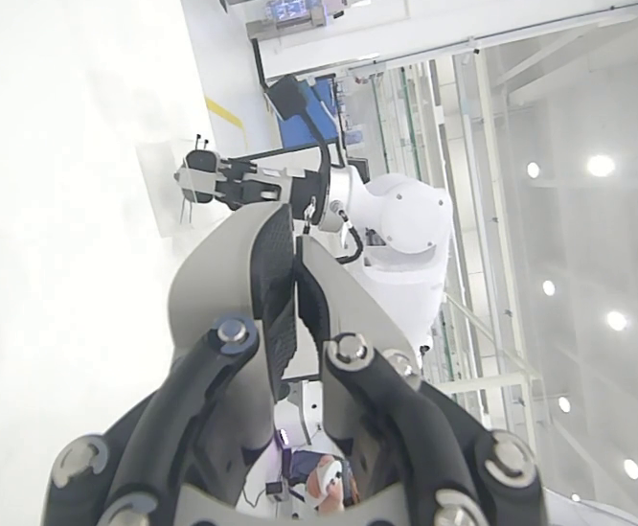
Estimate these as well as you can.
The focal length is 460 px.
<question>Need the farther of pixel 501,191 and pixel 327,0 from the camera.</question>
<answer>pixel 501,191</answer>
<question>Please tell me the depth of pixel 426,120 as seen from the camera. Roughly is fine.</question>
<answer>16 feet</answer>
<question>How far into the scene is pixel 83,29, counting from the camera? Roughly is fine.</question>
<answer>1 foot</answer>
<question>Pixel 173,29 is how far from the camera? Roughly is fine.</question>
<answer>2 feet</answer>
<question>Estimate depth: pixel 625,433. Roughly is fine.</question>
<answer>13 feet</answer>
<question>What's the straight distance from pixel 501,191 over to pixel 549,312? Roughly is fine.</question>
<answer>4 feet</answer>
